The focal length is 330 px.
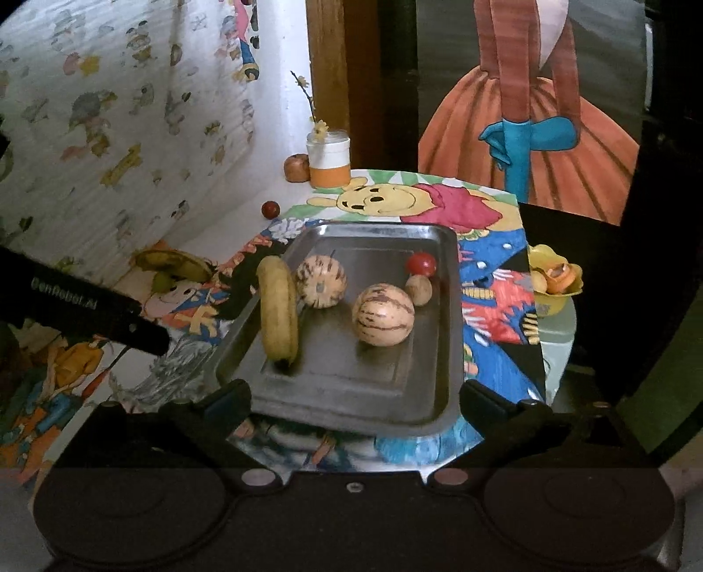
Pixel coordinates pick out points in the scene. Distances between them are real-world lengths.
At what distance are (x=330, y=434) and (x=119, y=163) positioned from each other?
0.39 meters

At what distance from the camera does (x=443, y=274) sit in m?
0.35

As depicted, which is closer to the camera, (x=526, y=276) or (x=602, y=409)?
(x=602, y=409)

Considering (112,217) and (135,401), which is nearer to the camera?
(135,401)

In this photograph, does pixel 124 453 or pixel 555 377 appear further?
pixel 555 377

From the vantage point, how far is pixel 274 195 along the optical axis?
612mm

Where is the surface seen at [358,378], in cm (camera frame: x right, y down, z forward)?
(0.3, 6.0, 26.0)

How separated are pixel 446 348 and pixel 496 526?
0.760ft

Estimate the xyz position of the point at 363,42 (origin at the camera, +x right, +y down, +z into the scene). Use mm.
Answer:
(18, -590, 569)

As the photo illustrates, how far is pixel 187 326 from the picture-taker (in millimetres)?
314

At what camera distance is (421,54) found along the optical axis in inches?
24.84

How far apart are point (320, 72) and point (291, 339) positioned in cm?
58.2

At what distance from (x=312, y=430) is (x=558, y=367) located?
2.357 ft

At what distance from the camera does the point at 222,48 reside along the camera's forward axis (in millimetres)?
382

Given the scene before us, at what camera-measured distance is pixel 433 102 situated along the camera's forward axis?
706 millimetres

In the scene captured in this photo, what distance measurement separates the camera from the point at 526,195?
2.477 feet

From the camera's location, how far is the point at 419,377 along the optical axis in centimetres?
25.4

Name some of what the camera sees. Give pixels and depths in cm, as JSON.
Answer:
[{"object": "brown round fruit", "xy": [297, 167], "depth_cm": 63.2}, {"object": "small brown fruit", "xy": [418, 289], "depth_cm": 31.1}, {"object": "metal tray", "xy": [369, 409], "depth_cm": 23.6}, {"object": "small red fruit", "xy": [421, 264], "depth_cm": 34.3}, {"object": "yellow bowl", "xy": [556, 275], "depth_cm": 62.8}, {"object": "dark banana", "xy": [174, 262], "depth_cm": 36.6}]
